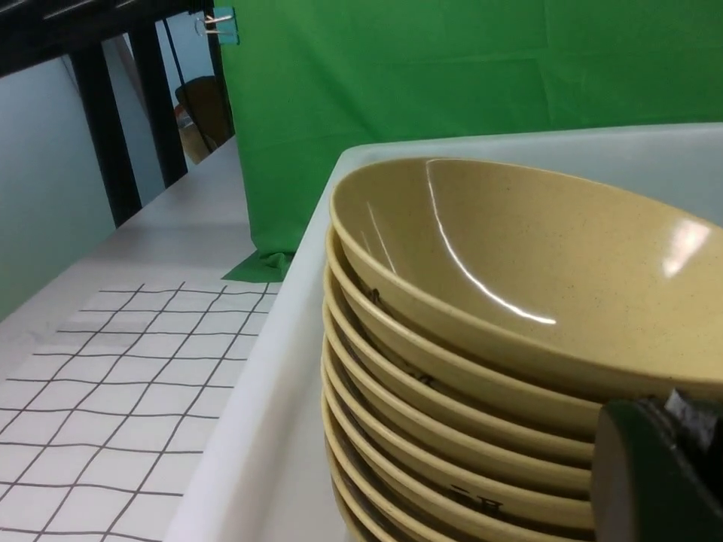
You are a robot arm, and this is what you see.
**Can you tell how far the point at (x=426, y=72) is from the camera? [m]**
About 0.645 m.

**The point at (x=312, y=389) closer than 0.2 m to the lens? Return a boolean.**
False

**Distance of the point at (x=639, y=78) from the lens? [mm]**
It's about 607 mm away.

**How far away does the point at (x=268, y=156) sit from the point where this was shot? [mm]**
Depth: 720 mm.

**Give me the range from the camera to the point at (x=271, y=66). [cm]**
67.9 cm, roughly.

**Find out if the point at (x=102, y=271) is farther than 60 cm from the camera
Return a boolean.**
True

